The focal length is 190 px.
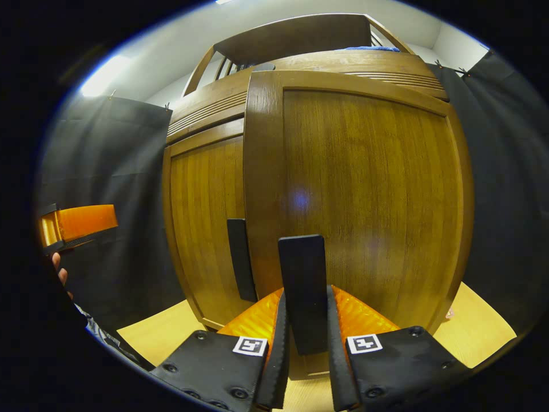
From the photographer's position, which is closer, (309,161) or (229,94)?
(309,161)

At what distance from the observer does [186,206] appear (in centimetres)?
32.0

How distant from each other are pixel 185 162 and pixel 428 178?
1.269 feet

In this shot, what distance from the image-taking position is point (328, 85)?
0.17 metres

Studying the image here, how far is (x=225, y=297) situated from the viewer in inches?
12.83

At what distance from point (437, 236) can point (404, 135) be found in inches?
6.12

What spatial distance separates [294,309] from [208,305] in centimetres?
36.5

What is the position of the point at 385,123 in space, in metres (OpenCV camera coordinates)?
(0.126, -0.113, 0.167)

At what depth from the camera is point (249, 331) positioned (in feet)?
0.26

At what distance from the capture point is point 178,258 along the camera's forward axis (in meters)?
0.36

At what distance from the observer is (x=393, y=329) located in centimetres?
6.0

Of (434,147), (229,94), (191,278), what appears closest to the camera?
(434,147)

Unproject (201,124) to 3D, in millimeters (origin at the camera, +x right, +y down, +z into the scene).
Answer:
(-135, -161, 277)

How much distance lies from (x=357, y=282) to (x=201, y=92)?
0.47m

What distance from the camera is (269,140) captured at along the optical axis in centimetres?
17.7

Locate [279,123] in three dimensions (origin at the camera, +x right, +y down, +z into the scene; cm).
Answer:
(0.2, -9.9, 17.6)

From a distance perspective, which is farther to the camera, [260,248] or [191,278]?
[191,278]

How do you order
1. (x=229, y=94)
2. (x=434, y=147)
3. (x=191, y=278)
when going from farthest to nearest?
(x=191, y=278) → (x=229, y=94) → (x=434, y=147)

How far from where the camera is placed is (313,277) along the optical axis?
0.384 feet

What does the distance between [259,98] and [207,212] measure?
0.702ft

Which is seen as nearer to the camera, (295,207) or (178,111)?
(295,207)

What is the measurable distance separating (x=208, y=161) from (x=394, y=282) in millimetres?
345

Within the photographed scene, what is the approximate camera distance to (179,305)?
24.40 inches
